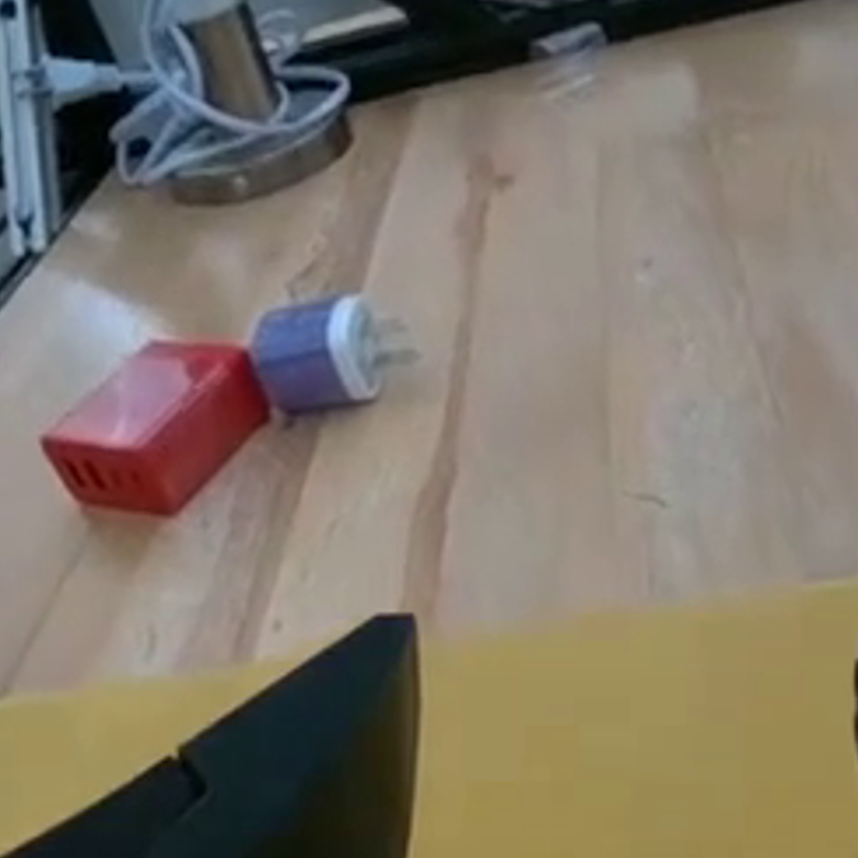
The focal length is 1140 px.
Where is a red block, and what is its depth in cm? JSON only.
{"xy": [162, 421], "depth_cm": 33.8}
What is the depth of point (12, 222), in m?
0.560
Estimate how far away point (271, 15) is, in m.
0.545
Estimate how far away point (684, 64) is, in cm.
53.7
